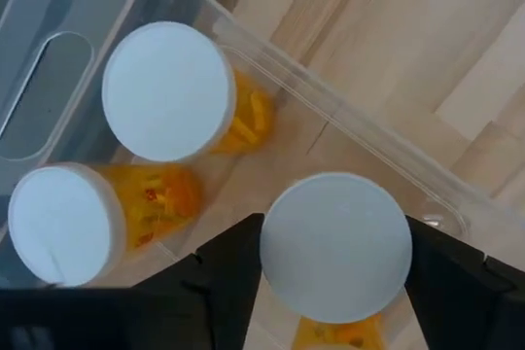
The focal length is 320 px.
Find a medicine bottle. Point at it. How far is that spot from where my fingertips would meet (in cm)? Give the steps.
Where the fingertips would meet: pixel (334, 233), depth ~ 11.0 cm
Medicine bottle: pixel (334, 246), depth ~ 9.0 cm
Forward = object depth - fingertip depth = 9.0 - 11.0 = -2.0 cm
Right of the fingertips ~ -0.2 cm
Down from the fingertips ~ 0.1 cm
Distance = sqrt(forward**2 + right**2 + down**2) = sqrt((-2.0)**2 + (-0.2)**2 + 0.1**2) = 2.0 cm
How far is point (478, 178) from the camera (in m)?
0.148
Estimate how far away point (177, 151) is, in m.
0.092
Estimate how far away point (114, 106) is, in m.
0.092
